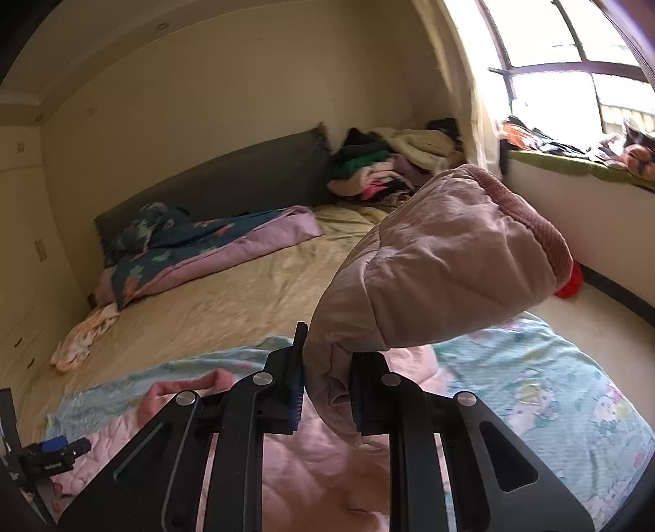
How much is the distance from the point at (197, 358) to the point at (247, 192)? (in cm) 149.4 cm
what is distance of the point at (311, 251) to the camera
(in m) 1.026 m
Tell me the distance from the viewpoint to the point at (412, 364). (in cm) 14.0 cm
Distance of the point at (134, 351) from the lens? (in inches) 24.9 in
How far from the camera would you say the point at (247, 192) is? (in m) 1.759 m
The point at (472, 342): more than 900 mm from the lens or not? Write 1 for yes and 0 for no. 0
